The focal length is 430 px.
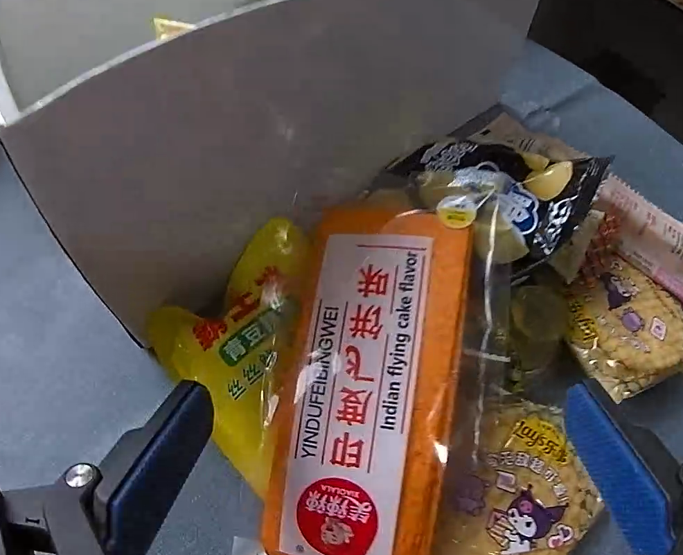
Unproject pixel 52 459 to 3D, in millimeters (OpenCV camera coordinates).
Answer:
(-127, 78, 140)

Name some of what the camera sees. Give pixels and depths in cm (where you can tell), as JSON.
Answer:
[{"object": "yellow bag", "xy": [241, 335], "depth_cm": 15.2}, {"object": "dark candy bag", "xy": [511, 196], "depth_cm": 17.5}, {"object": "pink bar", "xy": [657, 244], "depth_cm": 18.2}, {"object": "orange cake packet", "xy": [366, 397], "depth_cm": 12.6}, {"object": "white box", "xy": [234, 113], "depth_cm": 12.2}, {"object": "blue tablecloth", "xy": [19, 369]}]

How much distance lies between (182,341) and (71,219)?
0.069 metres

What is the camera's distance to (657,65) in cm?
71.8

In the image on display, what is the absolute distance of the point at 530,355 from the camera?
16.0 cm

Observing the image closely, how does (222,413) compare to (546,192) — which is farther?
(546,192)

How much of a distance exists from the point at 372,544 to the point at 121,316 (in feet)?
0.381

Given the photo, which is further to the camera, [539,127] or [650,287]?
[539,127]

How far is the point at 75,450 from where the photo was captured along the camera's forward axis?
0.473 feet

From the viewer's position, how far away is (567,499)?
129 millimetres

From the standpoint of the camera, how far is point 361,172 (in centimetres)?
20.8

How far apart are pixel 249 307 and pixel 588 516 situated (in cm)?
15.6

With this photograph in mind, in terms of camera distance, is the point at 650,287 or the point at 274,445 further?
the point at 650,287

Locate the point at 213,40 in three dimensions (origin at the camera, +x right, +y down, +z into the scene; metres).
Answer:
(-0.036, -0.062, 0.097)

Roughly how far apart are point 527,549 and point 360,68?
0.189 metres

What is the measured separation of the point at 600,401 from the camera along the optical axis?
8.7 centimetres

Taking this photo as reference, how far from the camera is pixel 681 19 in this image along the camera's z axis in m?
0.559

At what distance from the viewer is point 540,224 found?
6.50 inches
